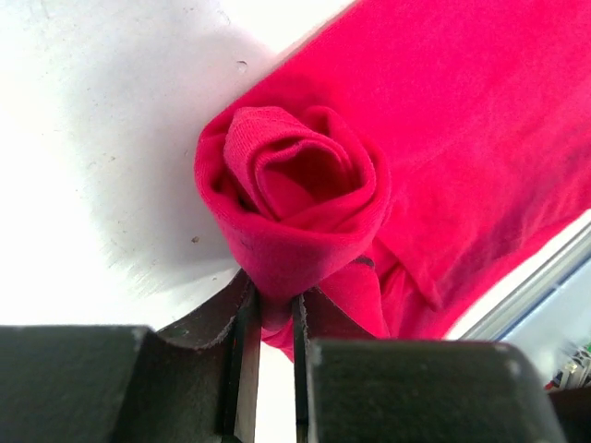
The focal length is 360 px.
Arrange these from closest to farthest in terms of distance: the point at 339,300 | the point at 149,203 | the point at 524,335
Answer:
the point at 149,203 < the point at 339,300 < the point at 524,335

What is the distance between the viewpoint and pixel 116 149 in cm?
10.4

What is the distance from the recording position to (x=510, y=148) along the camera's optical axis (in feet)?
0.613

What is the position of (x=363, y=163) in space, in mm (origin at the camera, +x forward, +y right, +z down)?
(113, 22, -19)

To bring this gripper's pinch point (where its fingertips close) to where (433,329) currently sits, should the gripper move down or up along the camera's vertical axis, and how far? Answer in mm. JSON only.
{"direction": "down", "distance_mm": 56}

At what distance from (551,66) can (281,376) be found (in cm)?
21.4

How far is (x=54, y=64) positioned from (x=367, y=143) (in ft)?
0.304

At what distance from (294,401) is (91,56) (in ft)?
0.756

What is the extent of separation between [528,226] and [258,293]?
0.675 feet

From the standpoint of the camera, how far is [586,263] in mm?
411

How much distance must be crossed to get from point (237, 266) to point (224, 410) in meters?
0.087

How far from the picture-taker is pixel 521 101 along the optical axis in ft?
0.555

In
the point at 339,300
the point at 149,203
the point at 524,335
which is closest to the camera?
the point at 149,203

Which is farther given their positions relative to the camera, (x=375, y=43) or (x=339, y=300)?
(x=339, y=300)

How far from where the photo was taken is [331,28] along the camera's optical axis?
113mm

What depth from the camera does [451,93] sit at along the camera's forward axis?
14.4 centimetres

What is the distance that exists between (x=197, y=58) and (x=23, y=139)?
5.0 centimetres

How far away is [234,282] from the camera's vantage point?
11.3 cm

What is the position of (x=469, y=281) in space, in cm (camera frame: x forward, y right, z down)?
(24.2, 11.8, 3.9)

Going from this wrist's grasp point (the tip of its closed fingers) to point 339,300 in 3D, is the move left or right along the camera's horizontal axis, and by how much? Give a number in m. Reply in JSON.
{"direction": "right", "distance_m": 0.025}

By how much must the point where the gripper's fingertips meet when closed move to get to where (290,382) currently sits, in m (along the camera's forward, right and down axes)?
(0.078, 0.004, 0.083)

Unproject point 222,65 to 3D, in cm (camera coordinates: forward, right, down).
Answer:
(10.6, -2.1, -4.7)

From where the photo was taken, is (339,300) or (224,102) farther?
(339,300)

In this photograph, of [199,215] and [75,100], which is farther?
[199,215]

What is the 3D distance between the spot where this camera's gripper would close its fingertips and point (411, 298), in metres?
0.111

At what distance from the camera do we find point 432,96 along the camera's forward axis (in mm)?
140

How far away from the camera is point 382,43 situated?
0.120 metres
